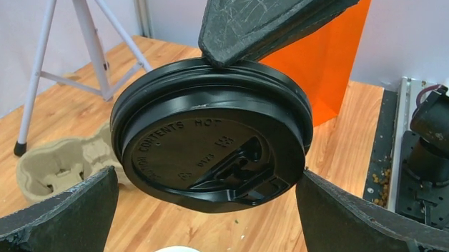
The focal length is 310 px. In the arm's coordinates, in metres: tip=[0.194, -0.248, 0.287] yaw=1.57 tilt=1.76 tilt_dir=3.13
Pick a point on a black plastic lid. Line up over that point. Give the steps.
Black plastic lid: at (211, 125)
Where the gripper would land: (207, 175)
Gap right in the image: about 0.004 m
Gap up in the image: about -0.013 m, ignoring height (the point only appears above the landing spot because of the viewpoint)
Image right, in the arm's axes = (cos(yaw), sin(yaw)) = (cos(1.57), sin(1.57)) = (0.001, 1.000)
Image up, in the arm's axes = (-sin(yaw), cos(yaw)) = (-1.000, 0.001)
Move = gap right * image right + gap up * image up = 0.004 * (0.001, 1.000) + (-0.013) * (-1.000, 0.001) = (0.013, 0.004) m
Target = tip + move = (0.194, -0.248) + (0.013, 0.004) = (0.207, -0.244) m
Length of the move = sqrt(0.013^2 + 0.004^2) = 0.014 m
Lined up before moving (within 0.02 m)? 0.014 < 0.02, so yes
